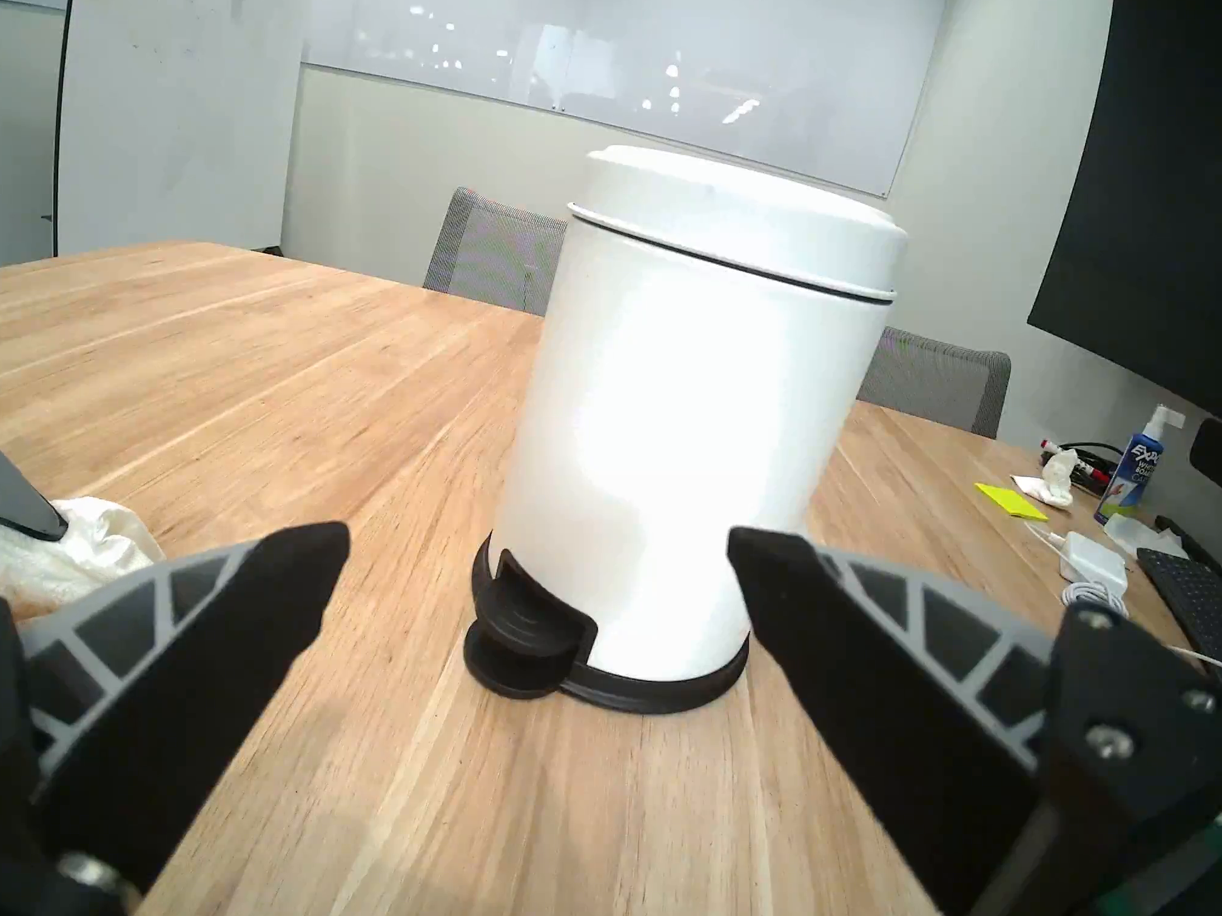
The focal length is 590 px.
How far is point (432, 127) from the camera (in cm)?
273.4
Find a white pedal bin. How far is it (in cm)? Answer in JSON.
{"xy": [686, 426], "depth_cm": 25.0}
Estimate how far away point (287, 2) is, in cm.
238.2
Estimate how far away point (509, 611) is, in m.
0.30
